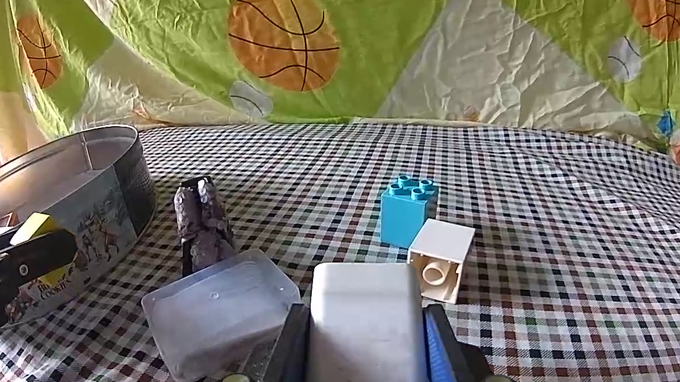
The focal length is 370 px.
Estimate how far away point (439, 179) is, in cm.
35.2
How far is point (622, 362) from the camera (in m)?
0.153
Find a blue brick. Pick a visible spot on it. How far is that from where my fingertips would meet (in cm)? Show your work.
Where the fingertips would meet: pixel (367, 320), depth ≈ 12.9 cm
Blue brick: pixel (411, 201), depth ≈ 23.6 cm
Ahead = object depth - fingertip depth = 23.6 - 12.9 = 10.7 cm
Right of the fingertips ≈ 2.9 cm
Down from the fingertips ≈ -4.9 cm
Straight-line distance = √(ahead² + right² + down²) = √(10.7² + 2.9² + (-4.9)²) = 12.1 cm
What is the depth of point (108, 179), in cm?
21.6
